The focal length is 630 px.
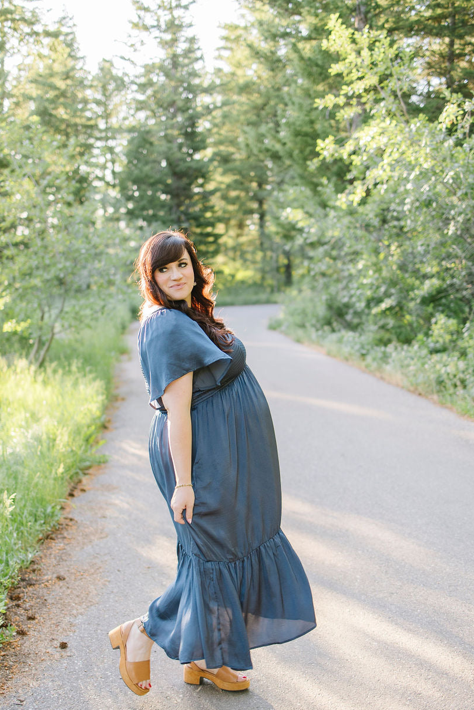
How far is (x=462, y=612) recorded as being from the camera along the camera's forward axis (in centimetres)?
328

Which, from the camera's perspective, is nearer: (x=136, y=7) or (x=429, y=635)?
(x=429, y=635)

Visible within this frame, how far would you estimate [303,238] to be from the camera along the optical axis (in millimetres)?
14627

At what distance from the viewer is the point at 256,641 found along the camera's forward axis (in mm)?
2598

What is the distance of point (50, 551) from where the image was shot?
4.22 meters

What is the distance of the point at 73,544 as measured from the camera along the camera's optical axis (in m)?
4.37

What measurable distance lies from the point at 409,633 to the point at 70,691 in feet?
5.49

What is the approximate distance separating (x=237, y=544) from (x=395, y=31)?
53.3 feet

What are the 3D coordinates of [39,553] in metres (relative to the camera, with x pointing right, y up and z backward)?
(-1.33, -1.34, -4.14)

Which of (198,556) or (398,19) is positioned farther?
(398,19)

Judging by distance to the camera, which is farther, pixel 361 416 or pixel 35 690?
pixel 361 416

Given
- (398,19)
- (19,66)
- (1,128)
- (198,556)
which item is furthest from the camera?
(19,66)

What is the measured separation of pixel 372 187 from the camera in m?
9.55

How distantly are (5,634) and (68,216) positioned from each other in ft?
25.7

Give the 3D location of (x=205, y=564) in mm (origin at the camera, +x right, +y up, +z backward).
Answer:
(-130, -878, -2575)

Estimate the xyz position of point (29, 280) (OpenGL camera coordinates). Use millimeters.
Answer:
(-3190, 1145, -9681)

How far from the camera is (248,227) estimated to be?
46.9m

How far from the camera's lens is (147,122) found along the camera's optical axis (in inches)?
1508

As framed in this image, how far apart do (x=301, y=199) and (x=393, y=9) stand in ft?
17.2

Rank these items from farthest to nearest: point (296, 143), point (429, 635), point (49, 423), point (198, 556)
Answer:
point (296, 143) > point (49, 423) > point (429, 635) > point (198, 556)

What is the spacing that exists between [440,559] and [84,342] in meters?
9.81

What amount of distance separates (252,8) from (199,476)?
91.4 feet

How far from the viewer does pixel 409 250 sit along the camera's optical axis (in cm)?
994
